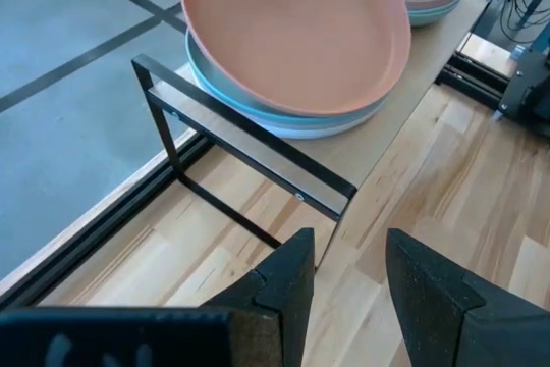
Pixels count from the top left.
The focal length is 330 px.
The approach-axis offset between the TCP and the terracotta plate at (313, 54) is 20.6 cm.
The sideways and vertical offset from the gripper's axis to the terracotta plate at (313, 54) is 2.1 cm to the left and 6.5 cm up.
